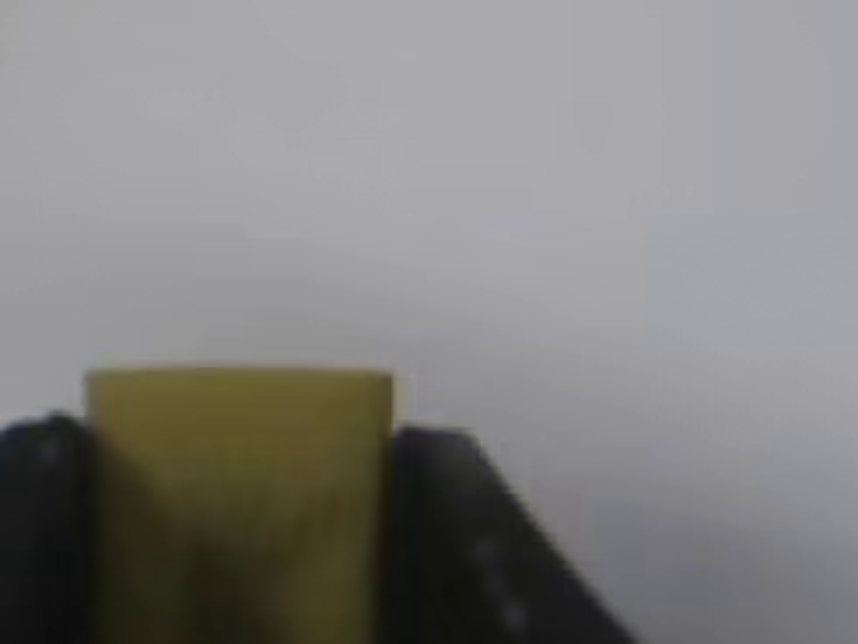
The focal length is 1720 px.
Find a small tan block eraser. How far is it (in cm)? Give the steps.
Pixel: (239, 624)
Opposite edges: (99, 624), (376, 628)
Span in the image = √((376 − 99)² + (628 − 624)²) = 277 px
Physical span ≈ 1.8 cm
Depth = focal length × physical span / span in the image = 1720 × 1.8 / 277 = 11.2 cm
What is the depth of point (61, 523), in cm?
10.3
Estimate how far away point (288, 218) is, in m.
0.310
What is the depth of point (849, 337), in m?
0.277
